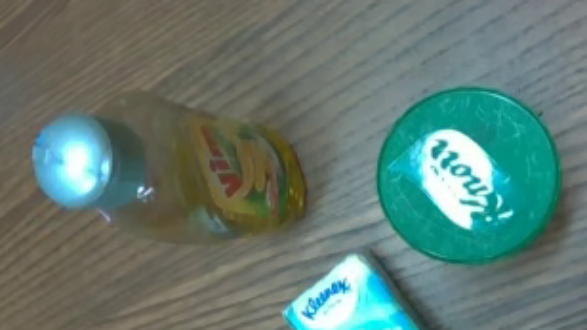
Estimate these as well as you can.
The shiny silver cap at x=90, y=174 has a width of 3.6cm.
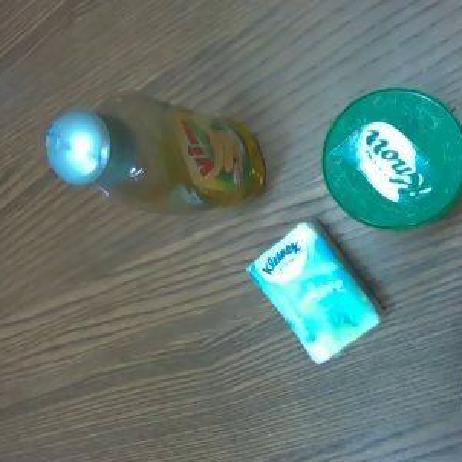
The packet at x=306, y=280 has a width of 4.9cm.
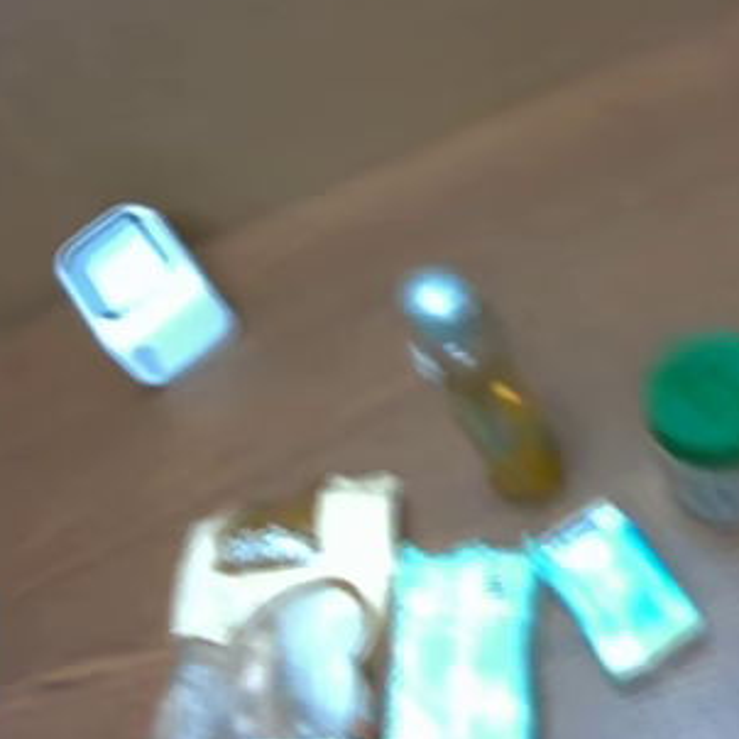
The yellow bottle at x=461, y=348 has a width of 3.6cm.
